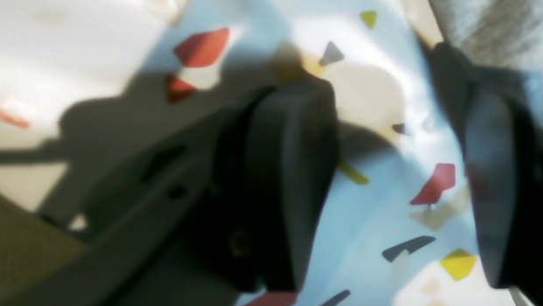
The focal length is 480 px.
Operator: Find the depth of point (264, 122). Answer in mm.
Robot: ~85 millimetres.
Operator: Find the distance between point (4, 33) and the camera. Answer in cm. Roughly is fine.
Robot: ~11 centimetres.
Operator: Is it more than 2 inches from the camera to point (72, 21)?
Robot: Yes.
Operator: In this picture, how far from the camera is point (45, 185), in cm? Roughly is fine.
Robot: ~12 centimetres.
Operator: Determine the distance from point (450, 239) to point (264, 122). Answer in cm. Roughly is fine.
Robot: ~10 centimetres.
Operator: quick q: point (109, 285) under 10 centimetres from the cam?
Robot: Yes.
